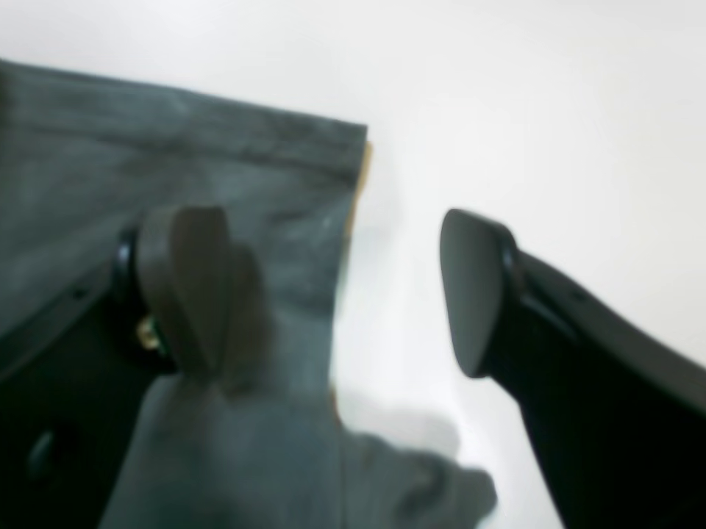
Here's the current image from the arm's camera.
Estimate, in the real 3D scene, the distance from point [511, 470] to point [304, 55].
=> 17.9 centimetres
How much distance separates the camera from point [366, 195]?
=> 14.9 centimetres
please estimate depth for point [638, 313]
=> 16.9 centimetres
Checking: how far is point [511, 470] from my camera right now?
=> 16.8 centimetres
Any idea how far point [613, 39] is from point [694, 109]?
=> 4.3 centimetres
Give me the range from the camera to point [613, 39].
=> 15.2 centimetres
How far does point [685, 27] sit from point [366, 195]?
=> 13.6 centimetres
